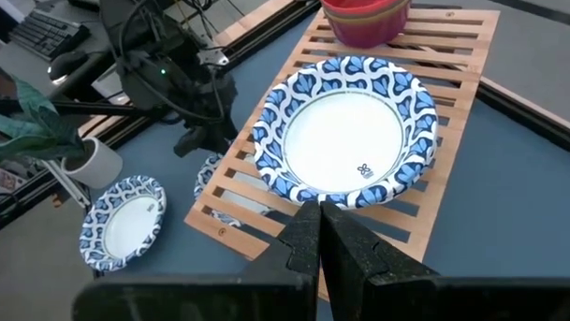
distance camera to the spot at pixel (8, 204): 84.1 cm
the spot at pixel (493, 165) depth estimate: 44.8 cm
more distant of the spot at pixel (6, 135) / the spot at pixel (26, 243): the spot at pixel (26, 243)
the spot at pixel (475, 266) camera distance: 39.1 cm
